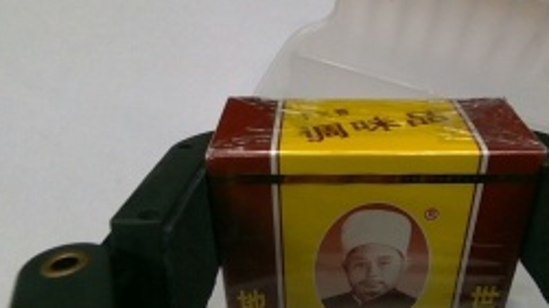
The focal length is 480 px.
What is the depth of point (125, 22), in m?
0.30
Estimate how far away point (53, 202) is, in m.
0.23
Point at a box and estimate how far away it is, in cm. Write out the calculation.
Location: (370, 191)
Opposite edges: (219, 244), (519, 244)
Size in pixels = 519 − 219 = 300 px
Actual size ≈ 5.5 cm
Depth = focal length × actual size ÷ size in pixels = 480 × 5.5 ÷ 300 = 8.8 cm
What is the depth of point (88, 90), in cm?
27.1
